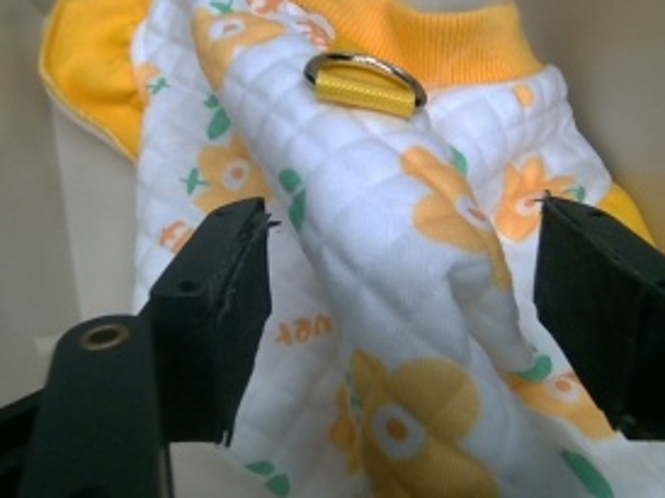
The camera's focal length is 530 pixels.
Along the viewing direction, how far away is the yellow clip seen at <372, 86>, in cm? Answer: Approx. 10.4 centimeters
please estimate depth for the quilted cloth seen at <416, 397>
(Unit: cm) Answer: Approx. 7.7 centimeters
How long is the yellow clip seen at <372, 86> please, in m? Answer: Approx. 0.025 meters
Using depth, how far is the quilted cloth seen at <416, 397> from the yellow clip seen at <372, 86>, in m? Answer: Approx. 0.058 meters
